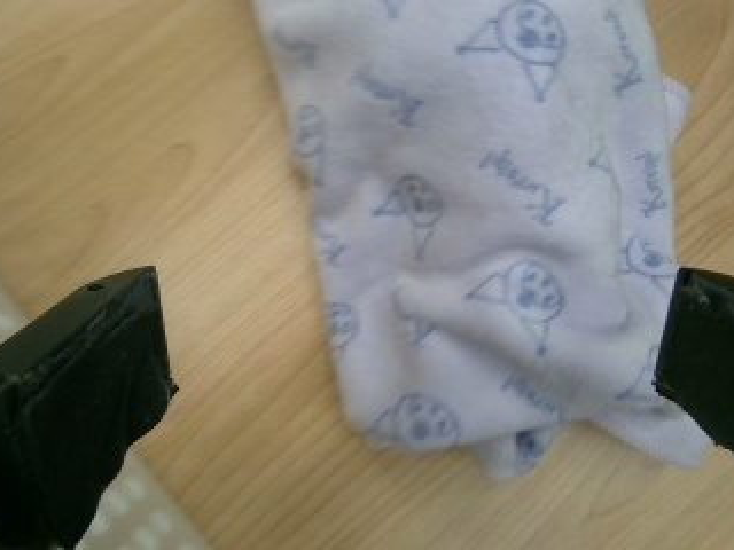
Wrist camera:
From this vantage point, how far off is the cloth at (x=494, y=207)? 14.9 cm or so.
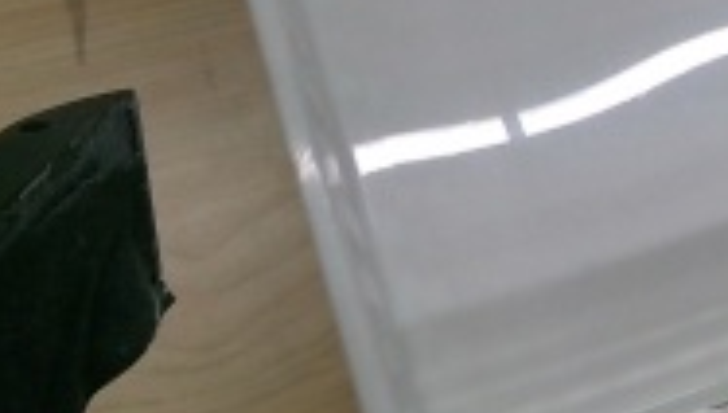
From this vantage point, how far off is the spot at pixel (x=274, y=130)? 25.3 cm or so.
